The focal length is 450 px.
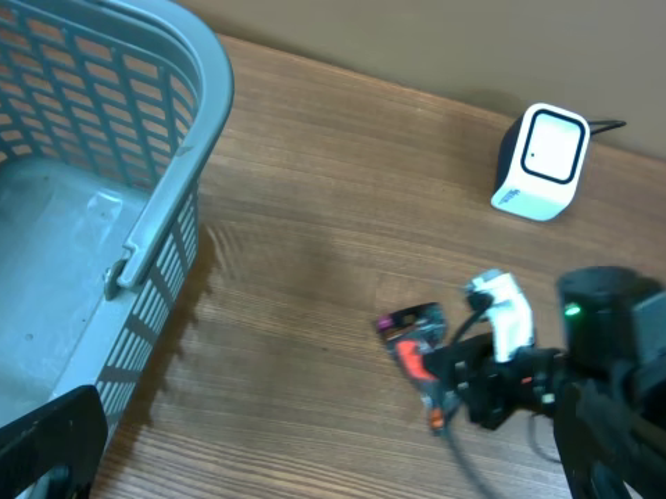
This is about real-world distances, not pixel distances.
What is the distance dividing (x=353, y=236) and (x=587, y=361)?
29.4cm

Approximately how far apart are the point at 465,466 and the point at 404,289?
206 millimetres

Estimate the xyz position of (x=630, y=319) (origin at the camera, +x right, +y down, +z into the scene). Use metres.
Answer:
(0.197, 0.047, 0.296)

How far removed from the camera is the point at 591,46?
532 millimetres

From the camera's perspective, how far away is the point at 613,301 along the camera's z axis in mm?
302

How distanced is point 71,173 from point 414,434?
0.47m

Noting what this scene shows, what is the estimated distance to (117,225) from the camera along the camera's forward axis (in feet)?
1.60

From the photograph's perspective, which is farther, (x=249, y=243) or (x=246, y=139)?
(x=246, y=139)

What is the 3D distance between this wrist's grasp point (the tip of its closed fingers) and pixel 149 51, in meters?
0.29

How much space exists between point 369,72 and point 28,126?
0.43m

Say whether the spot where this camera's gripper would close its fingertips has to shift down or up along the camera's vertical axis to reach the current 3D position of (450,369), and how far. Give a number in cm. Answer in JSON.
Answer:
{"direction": "down", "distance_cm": 7.6}

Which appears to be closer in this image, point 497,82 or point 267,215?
point 267,215

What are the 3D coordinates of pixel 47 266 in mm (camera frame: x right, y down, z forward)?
(-297, 18, 465)

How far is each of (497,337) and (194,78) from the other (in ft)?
1.05

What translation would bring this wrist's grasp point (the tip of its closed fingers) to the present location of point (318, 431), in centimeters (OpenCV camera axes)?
(-1.4, 15.9, 38.0)

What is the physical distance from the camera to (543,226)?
60.2 cm

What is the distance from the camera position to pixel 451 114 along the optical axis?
639 millimetres

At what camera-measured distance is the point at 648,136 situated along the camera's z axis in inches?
25.38

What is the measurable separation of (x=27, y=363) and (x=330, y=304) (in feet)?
1.02

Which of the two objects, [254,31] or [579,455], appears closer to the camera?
[579,455]

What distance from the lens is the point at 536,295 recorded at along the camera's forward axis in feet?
1.86

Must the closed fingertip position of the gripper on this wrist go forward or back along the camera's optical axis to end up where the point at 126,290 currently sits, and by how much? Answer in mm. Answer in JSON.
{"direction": "forward", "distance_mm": 131}

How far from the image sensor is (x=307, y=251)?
538 mm

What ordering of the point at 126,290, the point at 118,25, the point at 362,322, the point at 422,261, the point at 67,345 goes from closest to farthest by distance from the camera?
the point at 126,290
the point at 118,25
the point at 67,345
the point at 362,322
the point at 422,261

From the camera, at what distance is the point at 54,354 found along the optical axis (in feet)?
1.44

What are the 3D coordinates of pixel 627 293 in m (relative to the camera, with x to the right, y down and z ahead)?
(0.198, 0.029, 0.300)

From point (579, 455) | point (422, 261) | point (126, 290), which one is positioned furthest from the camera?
point (422, 261)
